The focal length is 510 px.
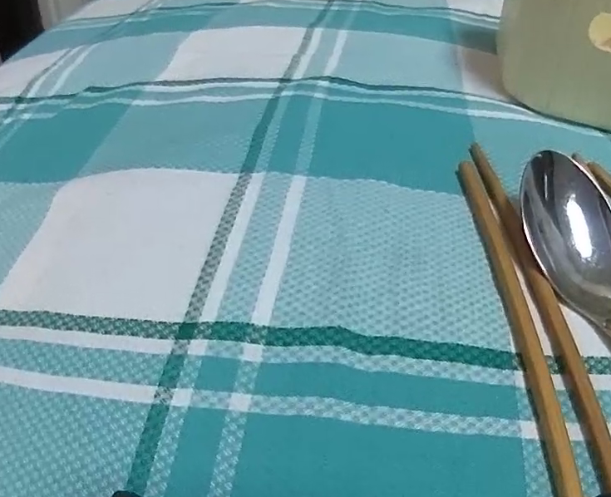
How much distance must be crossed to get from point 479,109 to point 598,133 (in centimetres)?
6.7

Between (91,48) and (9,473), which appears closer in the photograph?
(9,473)

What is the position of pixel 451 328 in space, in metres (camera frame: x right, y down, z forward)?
(0.042, 0.023, 0.144)

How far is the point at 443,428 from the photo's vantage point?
0.12 m

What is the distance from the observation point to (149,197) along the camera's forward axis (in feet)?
0.64

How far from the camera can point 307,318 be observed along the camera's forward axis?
0.15 metres

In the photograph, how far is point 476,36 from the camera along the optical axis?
1.100 feet

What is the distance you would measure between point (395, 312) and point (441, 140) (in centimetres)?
10.6

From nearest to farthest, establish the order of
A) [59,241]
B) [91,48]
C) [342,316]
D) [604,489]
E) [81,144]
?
[604,489]
[342,316]
[59,241]
[81,144]
[91,48]

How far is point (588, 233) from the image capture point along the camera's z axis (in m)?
0.15

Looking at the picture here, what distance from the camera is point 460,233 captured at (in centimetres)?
17.5

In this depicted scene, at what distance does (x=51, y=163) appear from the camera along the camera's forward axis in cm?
22.4

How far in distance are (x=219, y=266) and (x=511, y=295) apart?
0.305 feet

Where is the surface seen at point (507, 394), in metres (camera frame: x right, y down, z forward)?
(0.054, 0.038, 0.126)

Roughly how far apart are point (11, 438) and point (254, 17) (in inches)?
13.02

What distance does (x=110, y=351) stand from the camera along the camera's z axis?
5.57 inches

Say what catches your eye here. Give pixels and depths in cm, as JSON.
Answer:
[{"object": "spoon", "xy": [577, 244], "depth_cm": 14.9}, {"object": "checked cloth", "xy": [286, 319], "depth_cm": 14.8}]

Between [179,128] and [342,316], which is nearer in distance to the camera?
[342,316]
